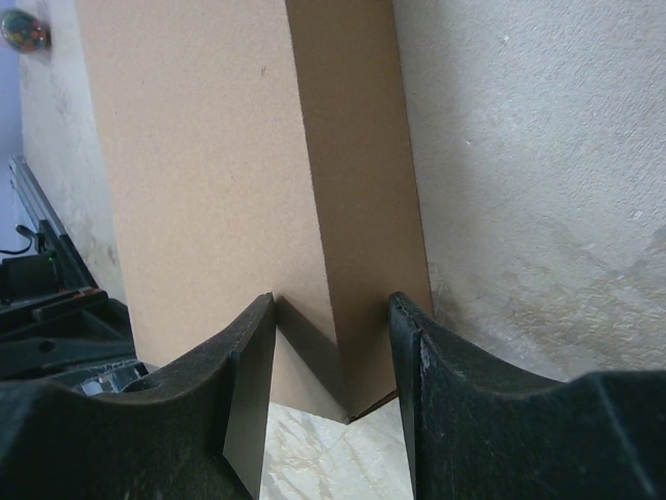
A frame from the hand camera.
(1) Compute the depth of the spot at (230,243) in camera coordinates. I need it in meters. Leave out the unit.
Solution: 0.163
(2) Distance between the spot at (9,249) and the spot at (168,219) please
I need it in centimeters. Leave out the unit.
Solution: 81.7
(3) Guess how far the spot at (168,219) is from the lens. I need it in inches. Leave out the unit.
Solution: 7.8
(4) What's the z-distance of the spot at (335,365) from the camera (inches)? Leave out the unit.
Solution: 5.2
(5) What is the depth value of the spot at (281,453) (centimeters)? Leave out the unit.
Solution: 27.4
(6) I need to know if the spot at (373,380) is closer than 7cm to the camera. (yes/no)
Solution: No
